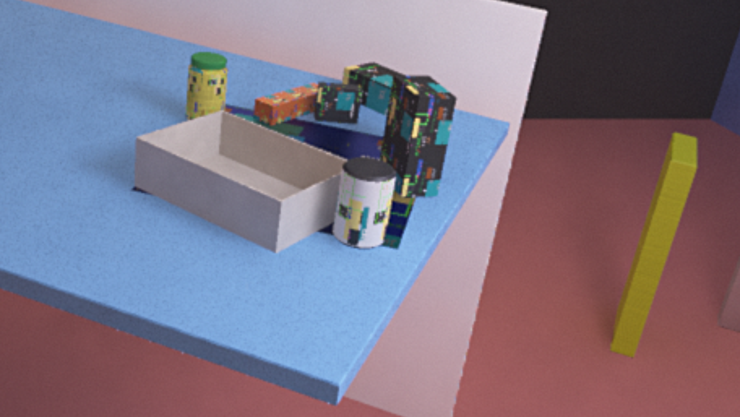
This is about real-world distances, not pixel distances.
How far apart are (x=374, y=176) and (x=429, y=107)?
20.5cm

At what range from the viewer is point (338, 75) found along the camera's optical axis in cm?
196.8

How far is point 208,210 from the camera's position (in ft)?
4.01

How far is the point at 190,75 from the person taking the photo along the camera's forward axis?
4.931ft

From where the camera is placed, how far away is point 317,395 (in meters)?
0.96

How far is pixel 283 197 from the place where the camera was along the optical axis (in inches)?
52.17

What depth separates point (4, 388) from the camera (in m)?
2.14

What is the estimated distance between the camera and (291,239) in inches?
47.14

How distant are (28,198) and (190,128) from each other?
26.4cm

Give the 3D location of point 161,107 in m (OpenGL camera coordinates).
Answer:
(-0.378, 0.182, -1.586)

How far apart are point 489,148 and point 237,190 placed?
24.36 inches

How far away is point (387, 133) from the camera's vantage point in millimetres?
1430

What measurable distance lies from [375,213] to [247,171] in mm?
286

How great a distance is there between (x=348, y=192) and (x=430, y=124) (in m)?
0.23

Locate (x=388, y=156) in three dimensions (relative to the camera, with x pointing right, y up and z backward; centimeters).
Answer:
(3.0, 8.5, -142.7)

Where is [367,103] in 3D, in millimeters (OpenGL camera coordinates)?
(-5, 210, -1743)

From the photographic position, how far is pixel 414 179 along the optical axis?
4.536 feet
